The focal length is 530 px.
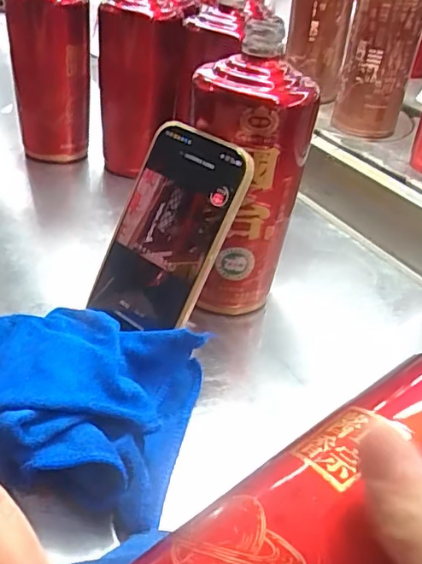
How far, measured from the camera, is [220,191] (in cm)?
32.2

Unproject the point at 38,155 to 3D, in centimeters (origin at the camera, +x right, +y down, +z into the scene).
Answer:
(-19.8, -14.3, 60.9)

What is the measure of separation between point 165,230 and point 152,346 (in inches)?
2.96

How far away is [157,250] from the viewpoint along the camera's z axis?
34.4 cm

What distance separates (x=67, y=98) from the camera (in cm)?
58.2

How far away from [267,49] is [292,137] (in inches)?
2.12

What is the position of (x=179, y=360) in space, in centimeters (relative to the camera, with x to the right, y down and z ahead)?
(-2.0, 5.0, 33.3)

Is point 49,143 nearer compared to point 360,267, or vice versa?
point 360,267

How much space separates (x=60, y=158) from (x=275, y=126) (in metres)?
0.359

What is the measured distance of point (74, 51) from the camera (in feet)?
1.804

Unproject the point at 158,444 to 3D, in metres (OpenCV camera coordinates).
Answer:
(-0.031, 0.095, 0.301)

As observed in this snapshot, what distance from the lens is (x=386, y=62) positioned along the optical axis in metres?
0.620

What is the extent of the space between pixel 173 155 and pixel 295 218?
23.4cm

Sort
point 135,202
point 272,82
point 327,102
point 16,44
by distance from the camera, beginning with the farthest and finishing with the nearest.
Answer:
point 327,102 → point 16,44 → point 135,202 → point 272,82

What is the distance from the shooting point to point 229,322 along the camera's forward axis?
16.28 inches

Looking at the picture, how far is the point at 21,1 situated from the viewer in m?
0.518

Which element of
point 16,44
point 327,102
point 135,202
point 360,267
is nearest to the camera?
point 135,202

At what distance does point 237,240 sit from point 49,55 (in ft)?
1.081

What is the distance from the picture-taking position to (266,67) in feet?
1.085

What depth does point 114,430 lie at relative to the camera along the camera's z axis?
0.891ft

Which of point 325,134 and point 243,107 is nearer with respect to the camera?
point 243,107

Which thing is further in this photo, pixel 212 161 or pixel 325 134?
pixel 325 134

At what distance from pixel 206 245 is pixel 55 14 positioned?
0.335m
